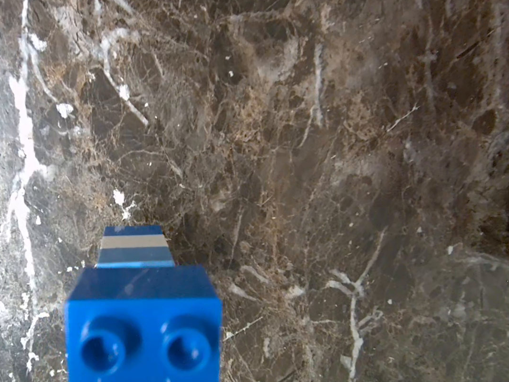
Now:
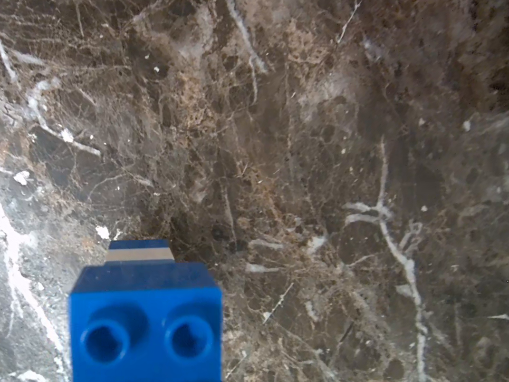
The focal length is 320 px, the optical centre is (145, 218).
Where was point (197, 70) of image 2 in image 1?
[265, 93]
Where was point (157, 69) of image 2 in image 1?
[231, 74]
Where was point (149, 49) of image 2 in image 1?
[232, 52]
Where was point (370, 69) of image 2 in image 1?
[401, 167]
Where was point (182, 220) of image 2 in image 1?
[193, 220]
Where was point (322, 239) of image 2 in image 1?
[302, 290]
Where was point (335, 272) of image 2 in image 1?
[300, 323]
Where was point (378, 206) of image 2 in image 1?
[357, 283]
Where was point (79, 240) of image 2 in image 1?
[93, 194]
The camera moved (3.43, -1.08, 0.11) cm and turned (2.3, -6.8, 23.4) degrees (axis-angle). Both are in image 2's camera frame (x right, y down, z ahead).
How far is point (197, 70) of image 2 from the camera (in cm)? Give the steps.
Same point in image 1: (265, 93)
Lens distortion: small, but non-square pixels can throw off triangulation
Depth by eye ≈ 20.4 cm
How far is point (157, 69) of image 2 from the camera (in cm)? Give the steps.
Same point in image 1: (231, 74)
Lens distortion: small, but non-square pixels can throw off triangulation
Depth by eye ≈ 20.4 cm
